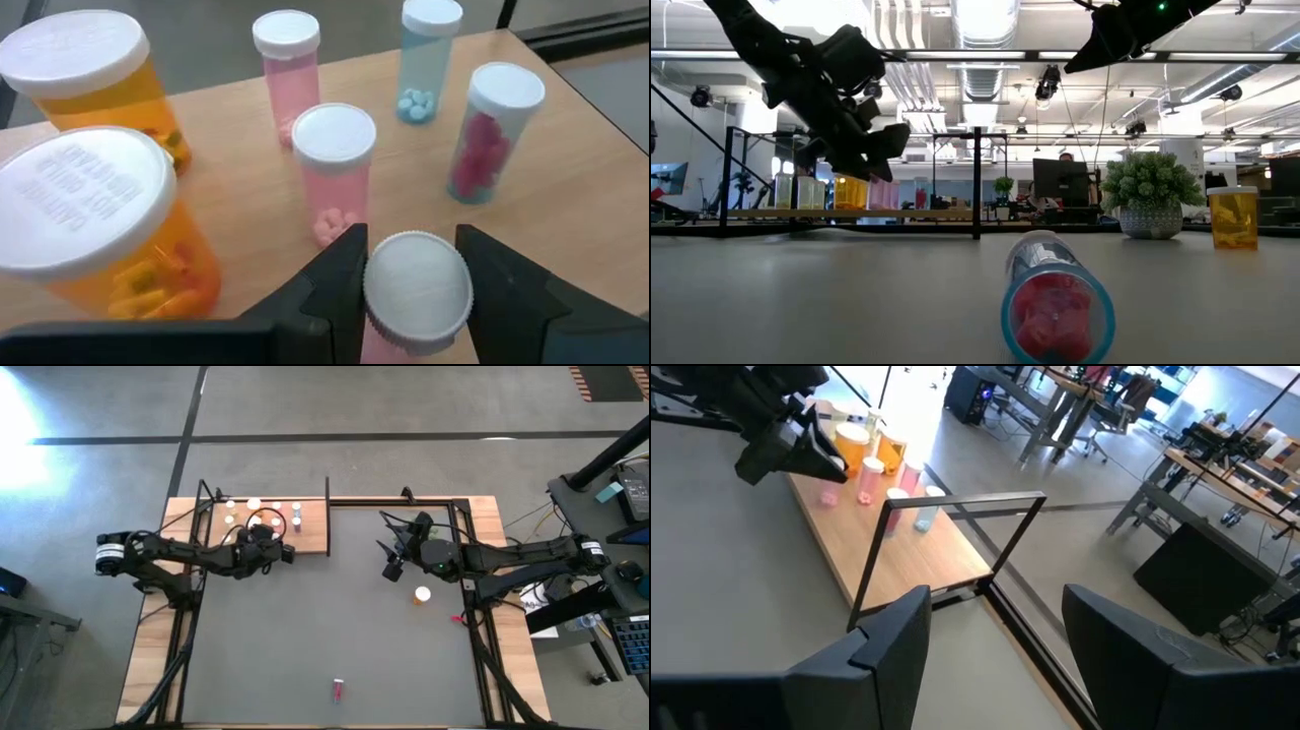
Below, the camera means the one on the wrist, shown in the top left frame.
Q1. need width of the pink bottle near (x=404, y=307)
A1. Approx. 2.4 cm.

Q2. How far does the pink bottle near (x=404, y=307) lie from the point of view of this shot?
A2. Approx. 8.3 cm.

